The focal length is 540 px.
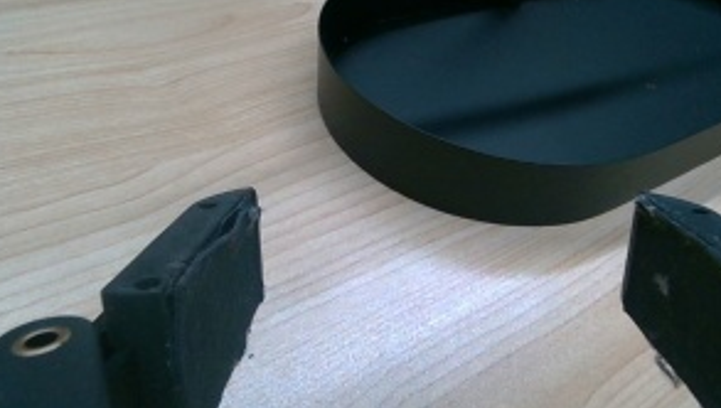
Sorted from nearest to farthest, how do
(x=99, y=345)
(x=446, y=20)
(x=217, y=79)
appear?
(x=99, y=345) → (x=217, y=79) → (x=446, y=20)

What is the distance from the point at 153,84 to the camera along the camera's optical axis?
23.3 cm

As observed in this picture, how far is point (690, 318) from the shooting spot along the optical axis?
78mm

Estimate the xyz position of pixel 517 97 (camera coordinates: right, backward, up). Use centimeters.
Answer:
(7.4, -24.5, 5.0)

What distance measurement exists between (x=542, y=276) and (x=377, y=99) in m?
0.106

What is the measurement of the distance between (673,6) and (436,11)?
6.46 inches

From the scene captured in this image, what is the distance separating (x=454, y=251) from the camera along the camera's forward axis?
18.0 cm

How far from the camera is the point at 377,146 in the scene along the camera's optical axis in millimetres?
191

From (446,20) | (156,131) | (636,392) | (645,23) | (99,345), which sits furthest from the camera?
(645,23)

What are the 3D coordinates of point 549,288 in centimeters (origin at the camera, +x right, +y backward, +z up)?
(6.2, -17.1, -2.8)

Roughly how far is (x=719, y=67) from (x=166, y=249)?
31.2cm

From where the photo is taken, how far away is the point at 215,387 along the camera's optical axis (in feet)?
0.270

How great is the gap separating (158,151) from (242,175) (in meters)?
0.034

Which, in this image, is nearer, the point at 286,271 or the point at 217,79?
the point at 286,271

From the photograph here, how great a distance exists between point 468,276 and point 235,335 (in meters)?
0.099

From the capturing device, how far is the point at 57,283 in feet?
0.530

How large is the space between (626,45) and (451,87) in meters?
0.119

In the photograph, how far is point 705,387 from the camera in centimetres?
7.5

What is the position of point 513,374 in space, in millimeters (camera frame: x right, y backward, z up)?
(43, -150, -48)

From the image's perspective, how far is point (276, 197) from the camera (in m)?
0.192

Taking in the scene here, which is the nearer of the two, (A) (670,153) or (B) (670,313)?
(B) (670,313)

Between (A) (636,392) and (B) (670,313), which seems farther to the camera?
(A) (636,392)

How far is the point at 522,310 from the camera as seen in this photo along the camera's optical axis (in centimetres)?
16.4
